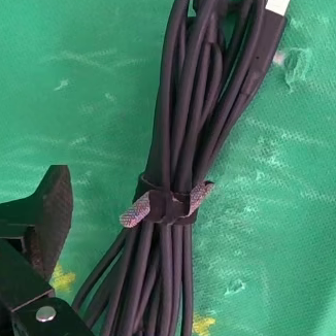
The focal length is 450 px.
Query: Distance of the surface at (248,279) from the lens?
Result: Approximately 7.2 inches.
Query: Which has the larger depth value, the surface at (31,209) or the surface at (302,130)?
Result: The surface at (302,130).
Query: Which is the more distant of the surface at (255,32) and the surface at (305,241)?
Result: The surface at (305,241).
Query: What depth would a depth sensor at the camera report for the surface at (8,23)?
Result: Approximately 6.6 inches.
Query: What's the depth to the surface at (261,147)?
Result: Approximately 6.7 inches.
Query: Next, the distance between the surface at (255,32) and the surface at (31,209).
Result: Approximately 3.4 inches.
